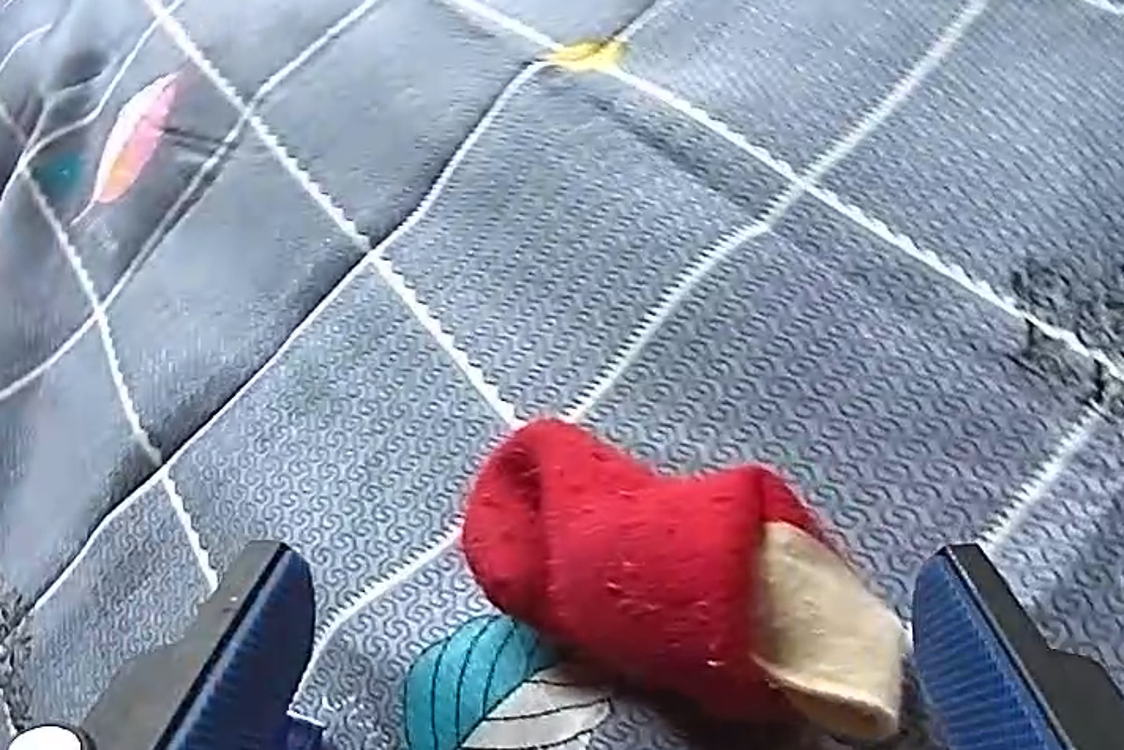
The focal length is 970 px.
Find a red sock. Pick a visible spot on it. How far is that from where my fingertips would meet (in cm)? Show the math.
Where the fingertips would meet: at (616, 560), depth ≈ 12.9 cm
Red sock: at (621, 559), depth ≈ 17.9 cm
Ahead = object depth - fingertip depth = 17.9 - 12.9 = 5.0 cm
Right of the fingertips ≈ 0.1 cm
Down from the fingertips ≈ 1.4 cm
Total distance = √(ahead² + right² + down²) = √(5.0² + 0.1² + 1.4²) = 5.2 cm
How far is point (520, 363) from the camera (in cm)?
27.2
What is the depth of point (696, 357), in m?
0.249
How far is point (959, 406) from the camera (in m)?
0.214
